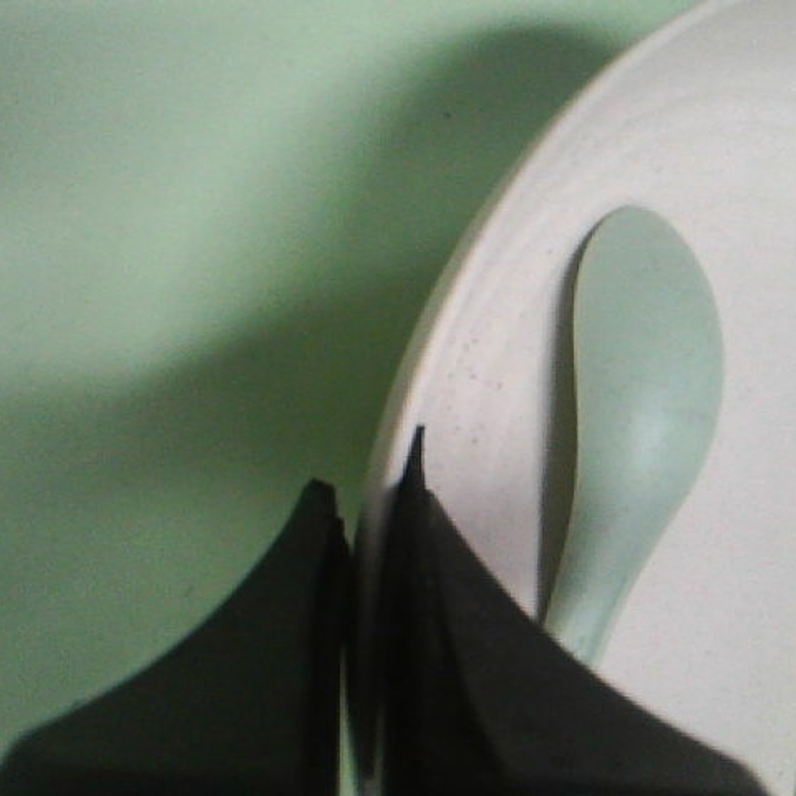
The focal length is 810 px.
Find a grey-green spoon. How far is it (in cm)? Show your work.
Location: (644, 315)
Endpoints: (625, 592), (659, 216)
Apparent size = √((659 − 625)² + (592 − 216)²) = 378 px
Actual size ≈ 7.9 cm
Distance = focal length × actual size ÷ apparent size = 810 × 7.9 ÷ 378 = 16.9 cm
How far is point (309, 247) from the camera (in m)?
0.179
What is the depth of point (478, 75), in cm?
20.9
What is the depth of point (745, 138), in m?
0.173
